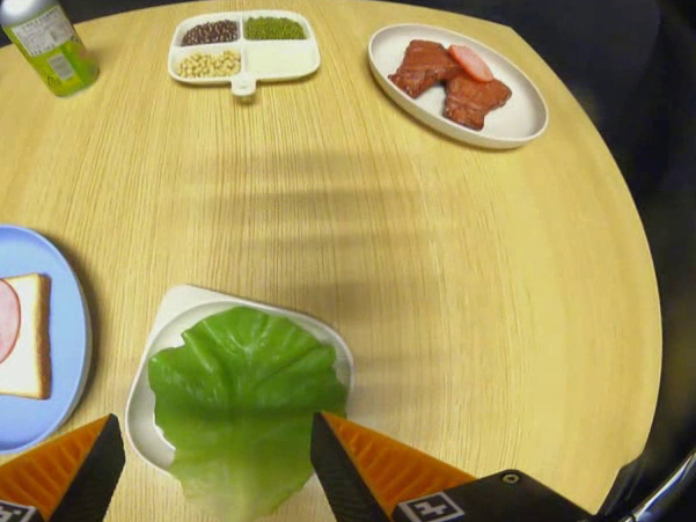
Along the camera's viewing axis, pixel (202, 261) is 0.263 meters out.
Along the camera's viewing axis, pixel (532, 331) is 0.284 meters out.
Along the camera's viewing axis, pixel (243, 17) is 0.368 meters out.
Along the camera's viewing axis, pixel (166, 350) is 0.223 meters out.
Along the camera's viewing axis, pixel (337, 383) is 0.232 meters out.
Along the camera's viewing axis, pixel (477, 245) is 0.302 meters out.
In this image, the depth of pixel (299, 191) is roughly 0.295 meters.
